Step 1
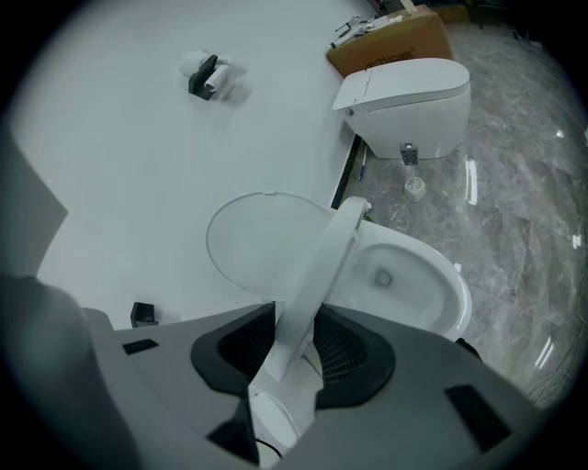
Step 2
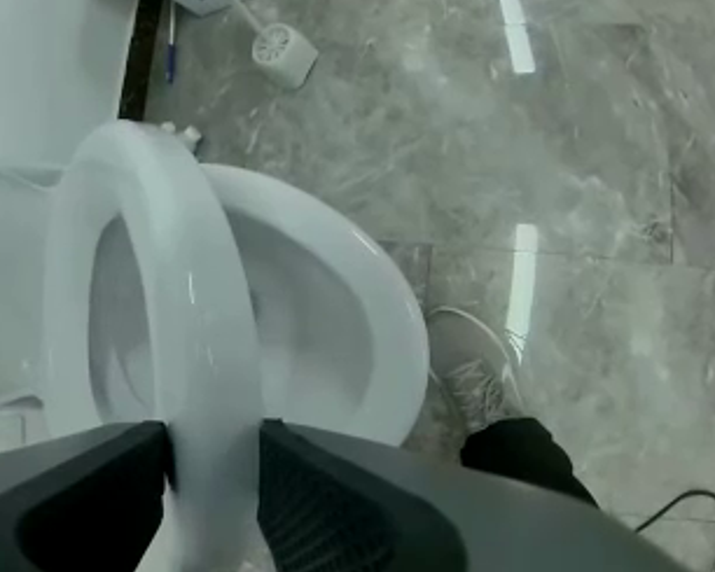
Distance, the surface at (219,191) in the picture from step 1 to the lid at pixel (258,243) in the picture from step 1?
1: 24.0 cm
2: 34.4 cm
2

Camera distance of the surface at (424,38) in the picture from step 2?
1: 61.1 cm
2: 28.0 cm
1

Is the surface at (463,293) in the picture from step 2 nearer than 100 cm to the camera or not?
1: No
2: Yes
2

